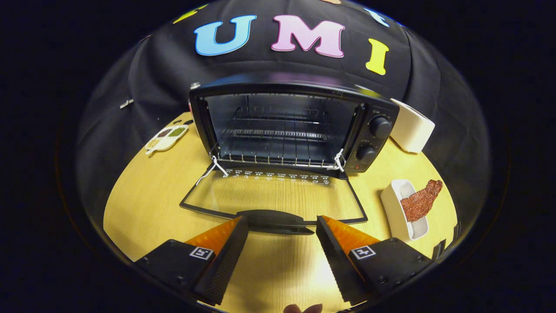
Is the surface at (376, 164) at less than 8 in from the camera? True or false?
false

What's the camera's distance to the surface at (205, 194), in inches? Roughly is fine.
About 10 in from the camera.

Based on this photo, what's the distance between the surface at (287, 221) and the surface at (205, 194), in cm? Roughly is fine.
Roughly 17 cm in a straight line.

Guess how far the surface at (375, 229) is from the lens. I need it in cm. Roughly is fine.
Estimated at 19 cm.

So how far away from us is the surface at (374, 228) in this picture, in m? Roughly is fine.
It's roughly 0.19 m from the lens.

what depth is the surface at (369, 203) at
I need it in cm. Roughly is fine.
About 23 cm from the camera.

